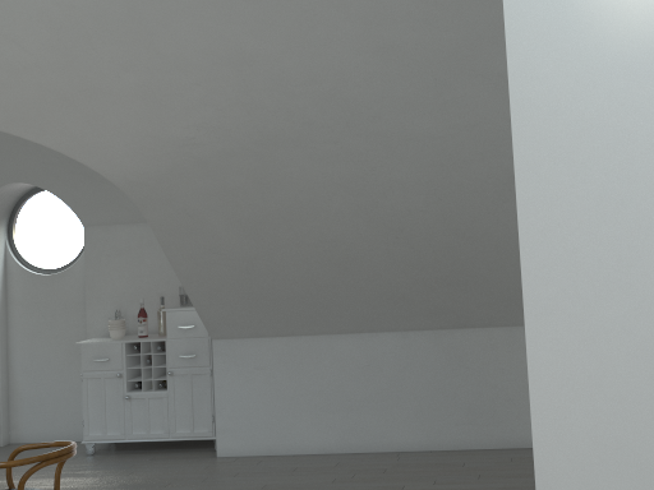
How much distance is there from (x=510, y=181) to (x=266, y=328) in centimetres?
262

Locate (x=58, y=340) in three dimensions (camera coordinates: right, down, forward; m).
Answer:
(-2.37, 0.82, 10.40)

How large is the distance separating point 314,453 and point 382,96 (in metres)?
3.46

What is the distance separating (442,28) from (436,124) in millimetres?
811

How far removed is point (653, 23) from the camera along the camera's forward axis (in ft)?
11.4

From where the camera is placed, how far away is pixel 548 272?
141 inches

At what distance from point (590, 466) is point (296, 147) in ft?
12.8

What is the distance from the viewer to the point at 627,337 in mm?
3538

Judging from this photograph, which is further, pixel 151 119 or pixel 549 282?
pixel 151 119

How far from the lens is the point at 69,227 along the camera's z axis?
4607 centimetres

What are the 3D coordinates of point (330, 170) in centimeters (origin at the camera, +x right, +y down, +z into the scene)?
(2, -48, 729)

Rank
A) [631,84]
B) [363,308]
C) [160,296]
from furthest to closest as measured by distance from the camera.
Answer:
[160,296], [363,308], [631,84]

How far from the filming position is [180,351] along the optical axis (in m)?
9.46

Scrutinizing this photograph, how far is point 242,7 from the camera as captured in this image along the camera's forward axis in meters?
6.17

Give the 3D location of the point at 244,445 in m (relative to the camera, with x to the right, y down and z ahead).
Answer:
(-0.63, 1.55, 9.15)

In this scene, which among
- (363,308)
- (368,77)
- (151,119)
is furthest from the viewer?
(363,308)

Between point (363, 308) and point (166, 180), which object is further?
point (363, 308)

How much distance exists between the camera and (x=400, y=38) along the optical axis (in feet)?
20.5

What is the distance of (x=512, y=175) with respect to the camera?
717 cm

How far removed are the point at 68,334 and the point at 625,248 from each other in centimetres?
760

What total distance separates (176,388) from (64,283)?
1.64m

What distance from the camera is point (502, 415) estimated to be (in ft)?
28.6

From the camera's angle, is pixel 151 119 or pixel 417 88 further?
pixel 151 119
